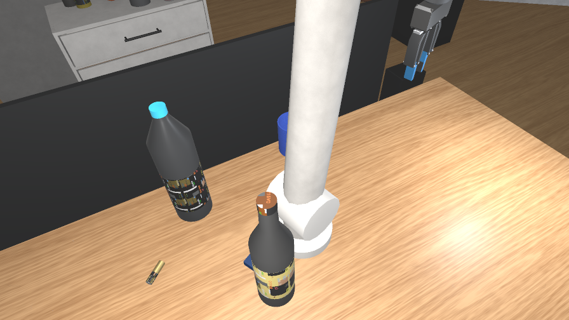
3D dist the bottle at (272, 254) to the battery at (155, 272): 12.8 inches.
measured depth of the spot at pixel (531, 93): 90.7 inches.
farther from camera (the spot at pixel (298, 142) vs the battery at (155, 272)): The battery at (155, 272).
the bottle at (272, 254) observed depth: 21.1 inches.
